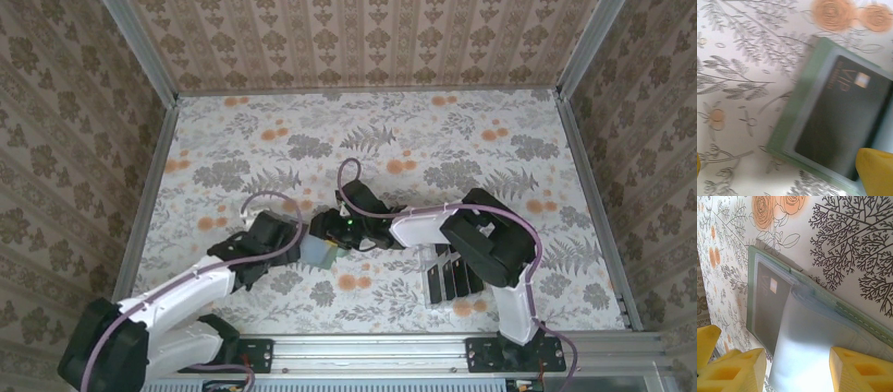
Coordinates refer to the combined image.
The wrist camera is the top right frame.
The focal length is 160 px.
Q1. After going 39 millimeters forward, am I still short of the card holder at (800, 93)?
A1. Yes.

Q2. Follow the gripper's pointing line: does it get within 11 millimeters of the card holder at (800, 93)?
A2. No.

